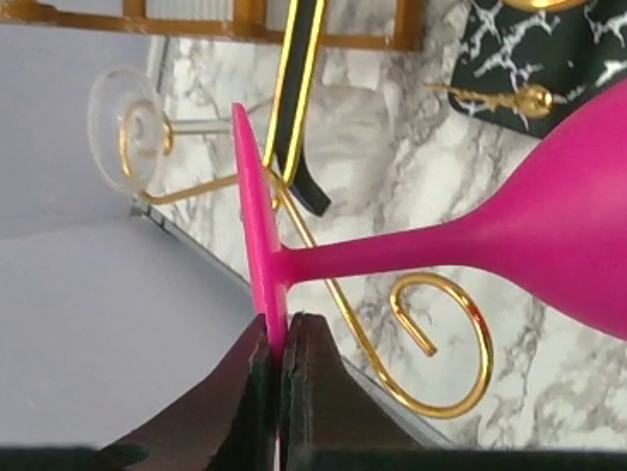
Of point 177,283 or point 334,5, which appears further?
point 177,283

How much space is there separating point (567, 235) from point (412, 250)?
34mm

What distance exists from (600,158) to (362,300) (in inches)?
19.37

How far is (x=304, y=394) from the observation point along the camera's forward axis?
0.096m

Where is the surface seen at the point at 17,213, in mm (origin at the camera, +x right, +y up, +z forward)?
(-333, 25, 759)

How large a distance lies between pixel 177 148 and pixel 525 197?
26.03 inches

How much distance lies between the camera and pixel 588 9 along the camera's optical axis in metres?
0.442

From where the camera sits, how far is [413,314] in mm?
595

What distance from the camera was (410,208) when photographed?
0.580 meters

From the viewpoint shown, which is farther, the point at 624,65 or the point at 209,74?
the point at 209,74

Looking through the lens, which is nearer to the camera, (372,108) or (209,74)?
(372,108)

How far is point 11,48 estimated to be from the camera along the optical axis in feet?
2.172

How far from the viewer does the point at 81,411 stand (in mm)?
559

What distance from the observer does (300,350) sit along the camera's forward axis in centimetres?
11.7

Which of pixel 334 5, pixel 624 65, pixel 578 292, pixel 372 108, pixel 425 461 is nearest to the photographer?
pixel 425 461

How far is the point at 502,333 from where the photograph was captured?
0.541m

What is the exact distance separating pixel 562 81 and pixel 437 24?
122 millimetres

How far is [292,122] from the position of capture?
0.284 metres

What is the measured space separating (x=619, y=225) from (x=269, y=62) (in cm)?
55.7

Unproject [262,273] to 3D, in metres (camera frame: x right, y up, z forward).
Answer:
(-0.010, -0.008, 0.134)

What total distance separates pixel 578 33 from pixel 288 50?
260 mm

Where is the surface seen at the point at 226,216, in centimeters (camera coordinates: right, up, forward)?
(-9.4, 2.0, 73.7)

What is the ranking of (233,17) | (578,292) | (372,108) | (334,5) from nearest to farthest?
(578,292) < (233,17) < (372,108) < (334,5)
